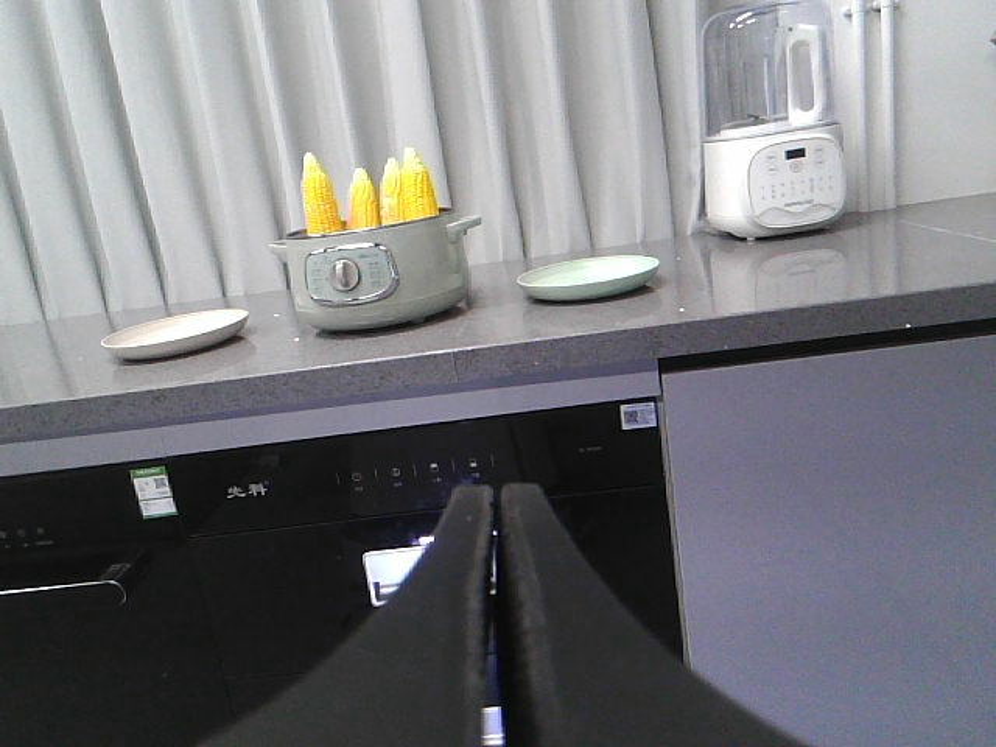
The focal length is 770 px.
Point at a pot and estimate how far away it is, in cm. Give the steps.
Location: (364, 279)
Endpoints: (292, 287), (466, 259)
Size in pixels = √((466 - 292)² + (287 - 259)²) = 176 px
Real size ≈ 23.4 cm
Depth = focal length · real size / size in pixels = 770 · 23.4 / 176 = 102.4 cm
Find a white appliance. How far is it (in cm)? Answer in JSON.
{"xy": [772, 156], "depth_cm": 120.7}
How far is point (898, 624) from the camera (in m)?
0.95
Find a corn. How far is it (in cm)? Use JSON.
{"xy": [322, 218], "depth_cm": 108.1}
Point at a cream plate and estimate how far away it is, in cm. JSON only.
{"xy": [133, 346], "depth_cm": 103.1}
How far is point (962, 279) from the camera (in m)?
0.85
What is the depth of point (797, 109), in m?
1.25
